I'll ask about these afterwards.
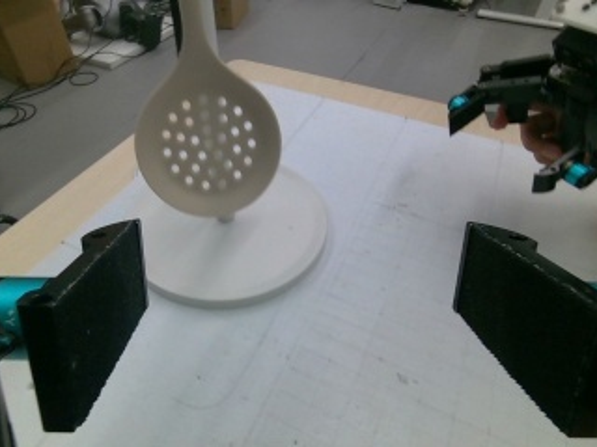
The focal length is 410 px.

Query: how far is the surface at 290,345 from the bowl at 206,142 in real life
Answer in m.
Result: 0.174 metres
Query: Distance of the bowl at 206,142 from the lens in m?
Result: 0.275 metres
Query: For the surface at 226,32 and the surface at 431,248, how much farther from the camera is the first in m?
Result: 1.986 metres
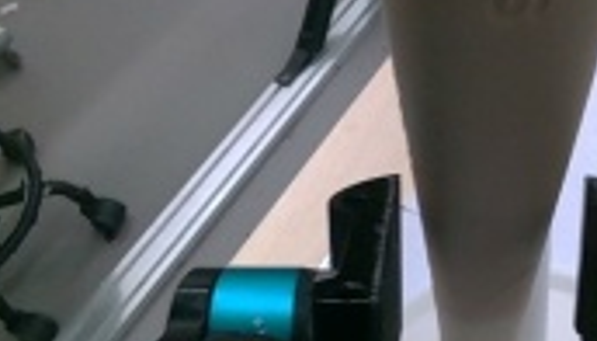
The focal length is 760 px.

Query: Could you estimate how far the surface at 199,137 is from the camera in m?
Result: 1.425 metres
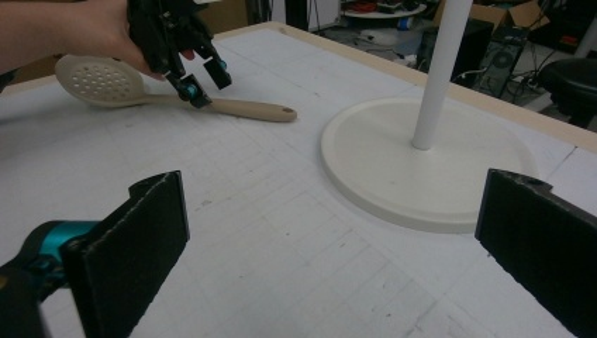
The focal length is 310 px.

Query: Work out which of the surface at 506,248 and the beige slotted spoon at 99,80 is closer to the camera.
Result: the surface at 506,248
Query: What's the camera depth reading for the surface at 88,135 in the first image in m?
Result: 1.602 metres
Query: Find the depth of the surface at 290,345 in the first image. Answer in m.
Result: 0.329 metres
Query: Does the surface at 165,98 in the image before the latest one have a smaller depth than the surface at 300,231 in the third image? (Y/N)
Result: N
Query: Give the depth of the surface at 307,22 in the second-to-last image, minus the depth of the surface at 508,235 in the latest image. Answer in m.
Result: 1.348 metres
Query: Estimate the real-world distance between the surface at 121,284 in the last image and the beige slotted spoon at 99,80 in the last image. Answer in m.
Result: 0.420 metres
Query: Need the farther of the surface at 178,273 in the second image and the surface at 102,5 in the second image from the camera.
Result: the surface at 102,5 in the second image
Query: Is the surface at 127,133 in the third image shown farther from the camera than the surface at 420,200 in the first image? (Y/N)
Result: N
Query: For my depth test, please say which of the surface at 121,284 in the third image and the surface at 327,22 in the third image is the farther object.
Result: the surface at 327,22 in the third image
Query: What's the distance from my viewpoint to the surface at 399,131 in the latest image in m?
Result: 0.332 metres
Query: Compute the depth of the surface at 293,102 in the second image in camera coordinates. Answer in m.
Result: 1.419 metres
